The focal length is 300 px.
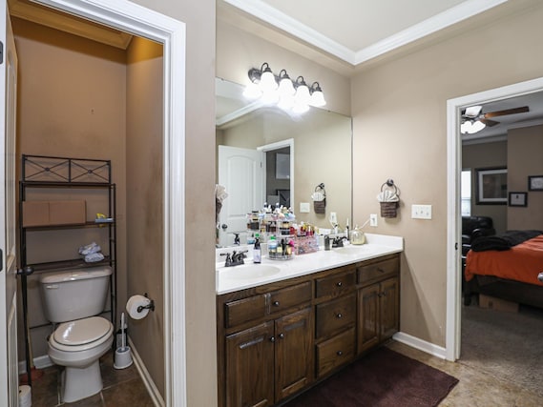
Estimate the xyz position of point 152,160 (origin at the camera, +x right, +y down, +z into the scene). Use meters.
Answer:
(-0.75, -0.27, 1.86)

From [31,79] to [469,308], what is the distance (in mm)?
4671

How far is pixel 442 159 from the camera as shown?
92.3 inches

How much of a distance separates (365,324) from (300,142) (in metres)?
1.59

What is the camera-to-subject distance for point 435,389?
1.97 meters

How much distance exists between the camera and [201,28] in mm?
1358

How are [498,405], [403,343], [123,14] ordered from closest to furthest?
[123,14] → [498,405] → [403,343]

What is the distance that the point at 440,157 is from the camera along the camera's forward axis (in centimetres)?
235

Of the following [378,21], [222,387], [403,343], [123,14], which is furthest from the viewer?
[403,343]

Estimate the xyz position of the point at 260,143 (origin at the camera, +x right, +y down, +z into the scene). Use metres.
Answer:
(-0.09, -0.49, 2.39)

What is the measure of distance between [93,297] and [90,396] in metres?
0.63

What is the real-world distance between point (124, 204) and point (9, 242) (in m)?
1.34

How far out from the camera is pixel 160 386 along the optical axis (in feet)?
5.84

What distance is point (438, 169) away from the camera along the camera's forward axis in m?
2.37

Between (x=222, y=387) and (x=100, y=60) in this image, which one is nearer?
(x=222, y=387)

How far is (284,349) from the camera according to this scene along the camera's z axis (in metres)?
1.73

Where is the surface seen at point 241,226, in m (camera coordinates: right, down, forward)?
(-0.23, 0.18, 2.28)

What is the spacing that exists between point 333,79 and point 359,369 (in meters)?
2.51

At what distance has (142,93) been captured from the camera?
2065 millimetres

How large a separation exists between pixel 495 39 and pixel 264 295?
92.7 inches

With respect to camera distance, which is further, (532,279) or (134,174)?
(532,279)

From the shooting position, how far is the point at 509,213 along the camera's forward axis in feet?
17.9

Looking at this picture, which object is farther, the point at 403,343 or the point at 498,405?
the point at 403,343
